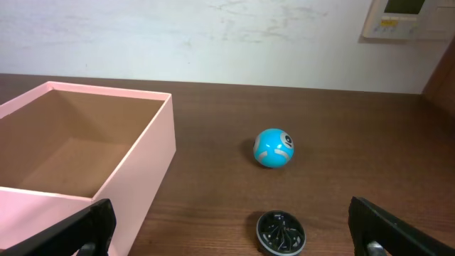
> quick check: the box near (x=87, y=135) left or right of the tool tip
Left
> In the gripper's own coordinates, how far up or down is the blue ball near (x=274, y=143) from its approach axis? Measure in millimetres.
86 millimetres down
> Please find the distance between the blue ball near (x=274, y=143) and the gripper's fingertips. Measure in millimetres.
243 millimetres
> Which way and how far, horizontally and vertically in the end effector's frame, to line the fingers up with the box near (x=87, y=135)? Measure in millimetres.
233 millimetres left, 101 millimetres down
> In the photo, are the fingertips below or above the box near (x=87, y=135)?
Below
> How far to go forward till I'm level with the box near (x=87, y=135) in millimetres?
271 millimetres
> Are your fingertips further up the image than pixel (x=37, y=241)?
Yes
